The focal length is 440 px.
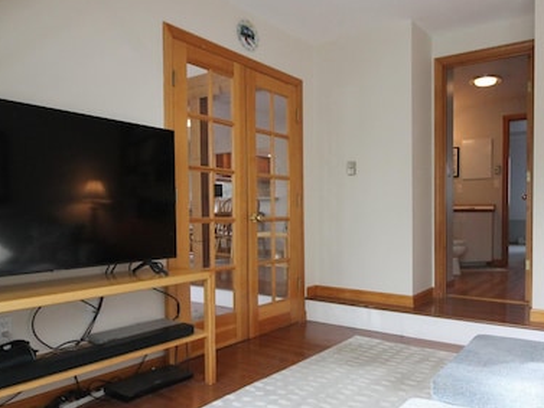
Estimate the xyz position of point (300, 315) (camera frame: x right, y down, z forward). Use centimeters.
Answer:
(28, 102, 394)

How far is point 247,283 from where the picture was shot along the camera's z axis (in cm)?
349

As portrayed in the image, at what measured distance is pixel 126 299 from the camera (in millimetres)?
2682

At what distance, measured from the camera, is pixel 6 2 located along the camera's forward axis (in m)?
2.31

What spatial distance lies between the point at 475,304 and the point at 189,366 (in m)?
2.37

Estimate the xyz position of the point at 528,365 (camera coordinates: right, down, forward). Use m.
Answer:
(0.97, 0.61, 1.49)

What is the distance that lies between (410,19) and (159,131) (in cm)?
233

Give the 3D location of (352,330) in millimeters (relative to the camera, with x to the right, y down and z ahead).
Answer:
(681, 1059, 3520)

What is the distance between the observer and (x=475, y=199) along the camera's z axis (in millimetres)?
6433

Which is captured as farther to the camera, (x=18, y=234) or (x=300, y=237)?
(x=300, y=237)

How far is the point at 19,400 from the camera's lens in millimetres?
2247

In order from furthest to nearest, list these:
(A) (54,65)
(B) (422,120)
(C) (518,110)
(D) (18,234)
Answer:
(C) (518,110), (B) (422,120), (A) (54,65), (D) (18,234)

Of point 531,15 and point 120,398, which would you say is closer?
point 120,398

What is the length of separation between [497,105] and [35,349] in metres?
6.23

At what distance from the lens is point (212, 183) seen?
10.6ft

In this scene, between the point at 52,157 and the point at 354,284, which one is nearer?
the point at 52,157

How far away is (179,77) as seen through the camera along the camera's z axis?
3.03 m

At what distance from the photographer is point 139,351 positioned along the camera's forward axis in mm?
2285

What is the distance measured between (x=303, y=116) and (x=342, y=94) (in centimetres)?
41

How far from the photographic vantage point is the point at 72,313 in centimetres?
246

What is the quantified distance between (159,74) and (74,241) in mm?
1225

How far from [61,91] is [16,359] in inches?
52.4

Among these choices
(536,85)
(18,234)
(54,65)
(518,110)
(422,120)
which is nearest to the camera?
(18,234)
